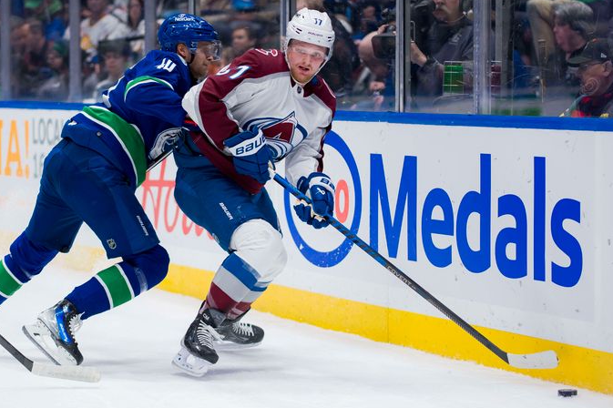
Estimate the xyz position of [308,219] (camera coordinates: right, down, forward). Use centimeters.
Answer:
(1, 5, 768)

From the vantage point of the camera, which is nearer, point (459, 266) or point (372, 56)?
point (459, 266)

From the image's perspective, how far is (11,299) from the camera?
10287 millimetres

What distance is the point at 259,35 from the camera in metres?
10.8

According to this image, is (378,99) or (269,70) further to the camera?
(378,99)

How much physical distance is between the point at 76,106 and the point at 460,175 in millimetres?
4410

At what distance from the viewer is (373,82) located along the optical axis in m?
9.54

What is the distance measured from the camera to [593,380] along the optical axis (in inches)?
277

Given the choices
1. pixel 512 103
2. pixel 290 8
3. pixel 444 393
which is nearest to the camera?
pixel 444 393

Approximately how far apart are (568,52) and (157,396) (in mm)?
1906

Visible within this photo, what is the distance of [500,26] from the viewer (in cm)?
841

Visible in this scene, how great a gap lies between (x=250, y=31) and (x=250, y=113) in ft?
11.4

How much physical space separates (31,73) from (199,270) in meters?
3.21

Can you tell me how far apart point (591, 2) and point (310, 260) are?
2193 mm

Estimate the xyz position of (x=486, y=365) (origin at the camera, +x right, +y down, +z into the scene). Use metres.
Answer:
(0.57, 0.51, 7.77)

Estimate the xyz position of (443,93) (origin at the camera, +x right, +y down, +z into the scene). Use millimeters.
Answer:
(486, -394, 8825)

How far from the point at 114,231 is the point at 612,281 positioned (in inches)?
57.7

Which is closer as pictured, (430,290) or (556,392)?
(556,392)

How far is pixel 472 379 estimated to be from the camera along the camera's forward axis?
7414mm

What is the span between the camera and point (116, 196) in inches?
286

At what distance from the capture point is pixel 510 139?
25.1 ft

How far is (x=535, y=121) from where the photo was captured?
24.6ft

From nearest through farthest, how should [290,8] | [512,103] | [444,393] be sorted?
[444,393]
[512,103]
[290,8]
